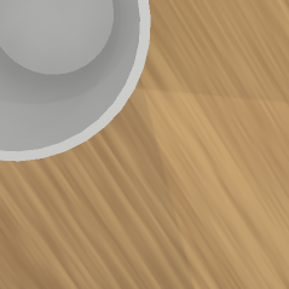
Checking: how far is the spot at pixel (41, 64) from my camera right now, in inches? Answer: 9.7 inches
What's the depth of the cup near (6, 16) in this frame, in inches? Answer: 9.5 inches
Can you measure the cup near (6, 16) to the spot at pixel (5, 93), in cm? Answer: 4.2 centimeters
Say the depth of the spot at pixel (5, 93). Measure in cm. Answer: 21.7 centimeters
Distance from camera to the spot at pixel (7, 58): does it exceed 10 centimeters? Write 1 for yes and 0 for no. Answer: 1
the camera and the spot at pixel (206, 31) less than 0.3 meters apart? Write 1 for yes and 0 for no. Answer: 1
